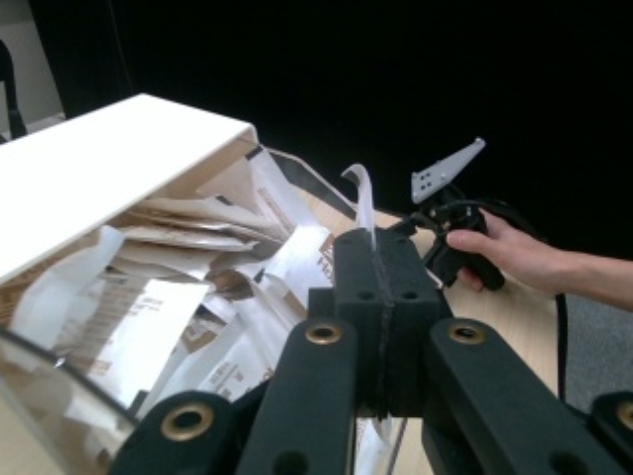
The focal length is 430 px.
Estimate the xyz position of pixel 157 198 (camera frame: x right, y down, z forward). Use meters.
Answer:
(-0.066, -0.016, 0.178)

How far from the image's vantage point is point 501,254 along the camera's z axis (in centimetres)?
43.7

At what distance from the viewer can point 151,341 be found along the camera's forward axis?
0.448 ft

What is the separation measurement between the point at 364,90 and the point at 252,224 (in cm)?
57.0

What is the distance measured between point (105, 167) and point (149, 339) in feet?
0.213

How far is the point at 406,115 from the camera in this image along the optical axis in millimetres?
670

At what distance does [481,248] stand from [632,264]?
139 millimetres

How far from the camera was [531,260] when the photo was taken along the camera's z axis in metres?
0.431

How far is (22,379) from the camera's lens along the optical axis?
118 mm

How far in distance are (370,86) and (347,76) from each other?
1.90 inches

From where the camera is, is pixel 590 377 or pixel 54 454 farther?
pixel 590 377

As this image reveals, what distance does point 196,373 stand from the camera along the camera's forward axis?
0.139 meters

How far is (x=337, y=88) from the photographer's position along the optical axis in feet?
2.393

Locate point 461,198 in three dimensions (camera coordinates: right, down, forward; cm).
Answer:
(15.7, -4.2, 45.8)

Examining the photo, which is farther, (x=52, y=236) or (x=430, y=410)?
(x=52, y=236)

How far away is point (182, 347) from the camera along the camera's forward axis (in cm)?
14.1

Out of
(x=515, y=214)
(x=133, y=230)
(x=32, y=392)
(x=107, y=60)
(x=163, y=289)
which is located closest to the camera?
(x=32, y=392)
